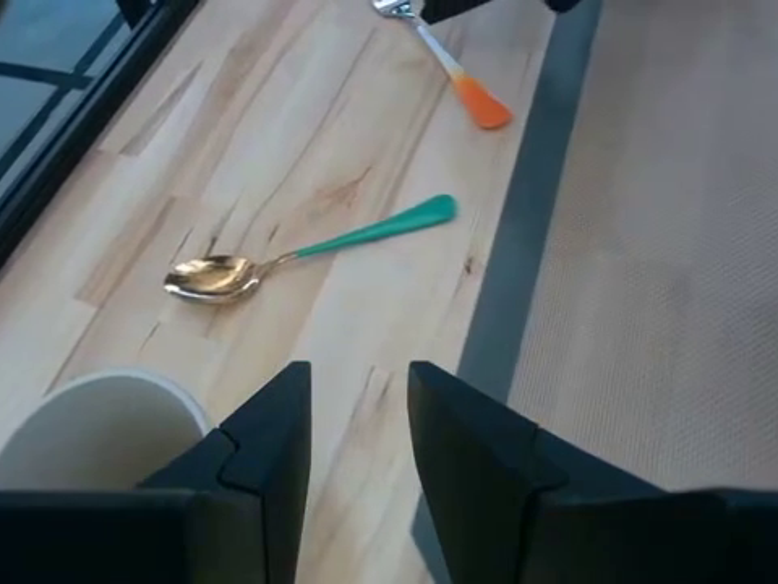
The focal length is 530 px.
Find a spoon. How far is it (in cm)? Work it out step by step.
Pixel: (219, 278)
Edges: (169, 292), (452, 218)
Size in pixels = √((452 - 169)² + (292 - 218)²) = 293 px
Physical size ≈ 17.1 cm
Depth = focal length × physical size / size in pixels = 530 × 17.1 / 293 = 30.9 cm
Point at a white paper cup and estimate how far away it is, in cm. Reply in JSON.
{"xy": [111, 429], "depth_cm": 18.7}
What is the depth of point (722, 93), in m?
0.298
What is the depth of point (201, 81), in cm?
41.3
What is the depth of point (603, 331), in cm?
24.9
